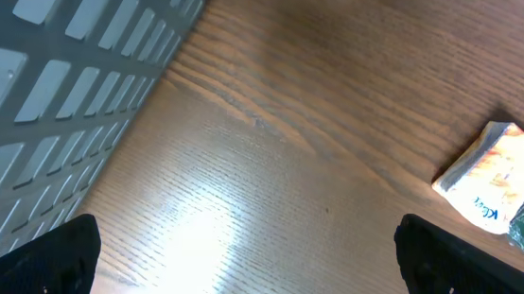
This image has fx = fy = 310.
nearer to end effector the grey slatted basket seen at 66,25 vs the crinkled snack bag seen at 495,176 = the grey slatted basket
